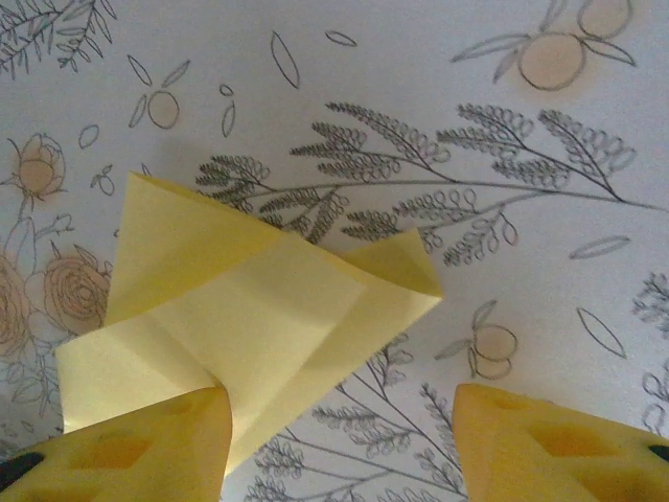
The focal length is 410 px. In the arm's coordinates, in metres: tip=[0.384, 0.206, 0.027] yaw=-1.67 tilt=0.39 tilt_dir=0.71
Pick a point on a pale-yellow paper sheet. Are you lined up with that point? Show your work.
Pale-yellow paper sheet: at (224, 300)
Going straight down, the gripper lands at: (356, 380)
Gap right in the picture: about -0.032 m
Gap up in the picture: about 0.021 m
Picture right, in the arm's axes = (cos(yaw), sin(yaw)) = (cos(-1.67), sin(-1.67)) = (-0.099, -0.995)
Picture up, in the arm's axes = (-sin(yaw), cos(yaw)) = (0.995, -0.099)
Move = gap right * picture right + gap up * picture up = -0.032 * (-0.099, -0.995) + 0.021 * (0.995, -0.099) = (0.024, 0.030) m
New position = tip + move = (0.384, 0.206) + (0.024, 0.030) = (0.408, 0.236) m
Length of the move = sqrt(0.024^2 + 0.030^2) = 0.038 m
Lined up (within 0.02 m)? 0.038 >= 0.02, so no
